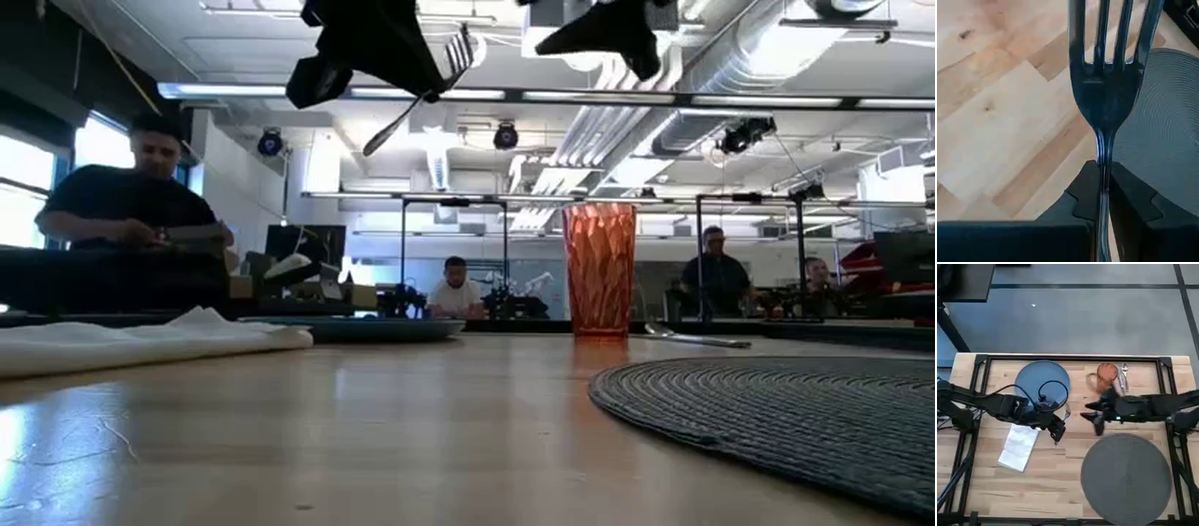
Input: How far is the silver fork @ (1103, 73) away from pixel (1033, 94)?
1) 232 mm
2) 114 mm
Output: 1)
Input: How far away from the viewer does the silver fork @ (1103, 73) sit?
1) 46 mm
2) 97 mm
Output: 2)
Input: pixel (970, 234) vs pixel (980, 96), which is further away
1) pixel (970, 234)
2) pixel (980, 96)
Output: 2)
Input: closer one? pixel (1116, 148) / pixel (1033, 173)
1) pixel (1033, 173)
2) pixel (1116, 148)
Output: 1)
Input: Who's farther from the camera here, pixel (1033, 94) or pixel (1171, 206)?
1) pixel (1033, 94)
2) pixel (1171, 206)
Output: 1)
